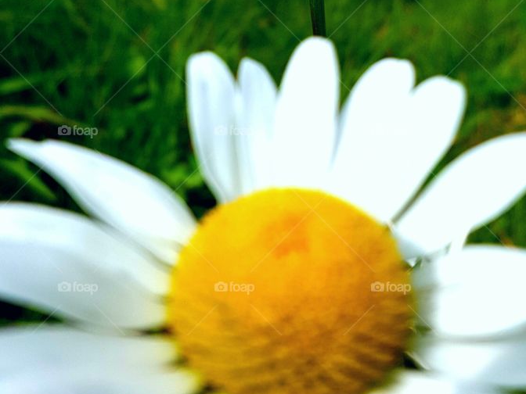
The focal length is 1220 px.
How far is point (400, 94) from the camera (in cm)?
11.2
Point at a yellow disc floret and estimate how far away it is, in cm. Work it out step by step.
Position in the image: (290, 302)
Endpoints: (172, 284), (411, 320)
Size in the image = √((411 - 172)² + (320 - 284)²) = 242 px
True size ≈ 2.0 cm
Depth = focal length × true size / size in the image = 1220 × 2.0 / 242 = 10.1 cm
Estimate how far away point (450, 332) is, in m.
0.10
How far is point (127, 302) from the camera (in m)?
0.10
